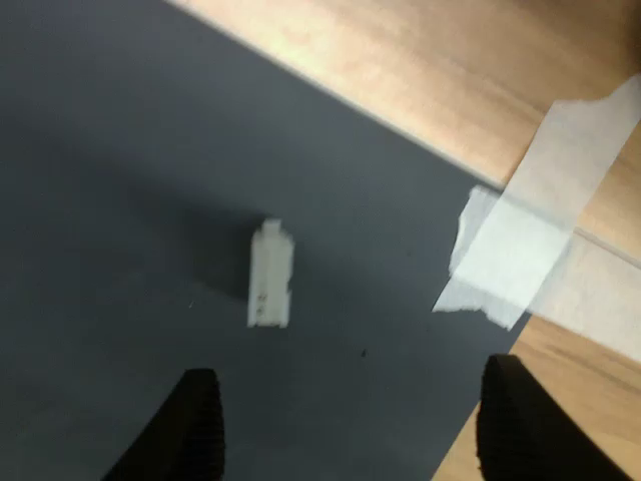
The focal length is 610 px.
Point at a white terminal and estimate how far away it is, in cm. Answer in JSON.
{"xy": [272, 245], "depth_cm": 17.9}
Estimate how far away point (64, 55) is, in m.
0.174
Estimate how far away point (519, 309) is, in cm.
21.3
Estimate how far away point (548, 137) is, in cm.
20.0
